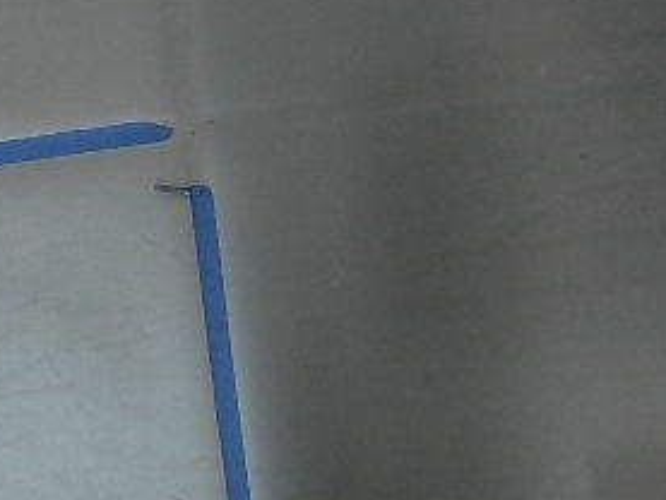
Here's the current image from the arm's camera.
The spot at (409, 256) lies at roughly 19.1 inches from the camera.
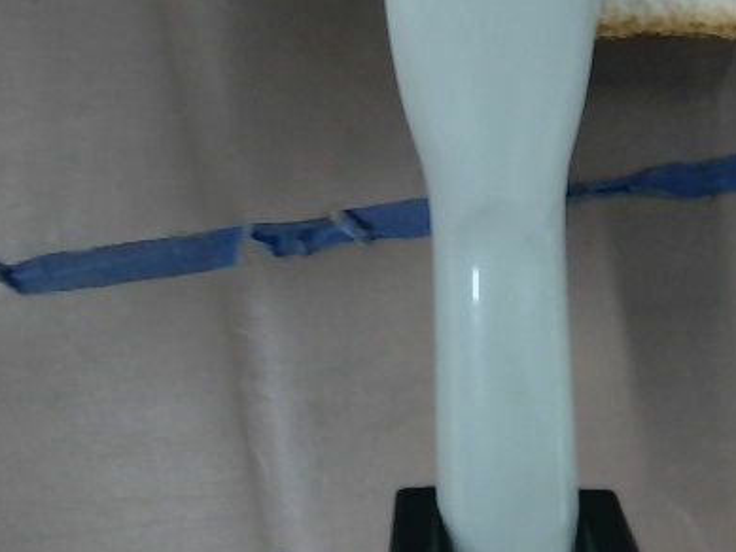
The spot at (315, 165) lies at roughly 8.6 inches from the camera.
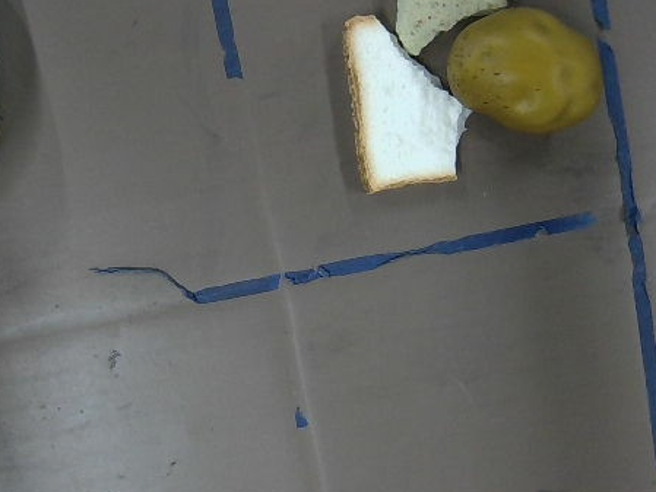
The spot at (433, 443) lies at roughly 18.4 inches from the camera.
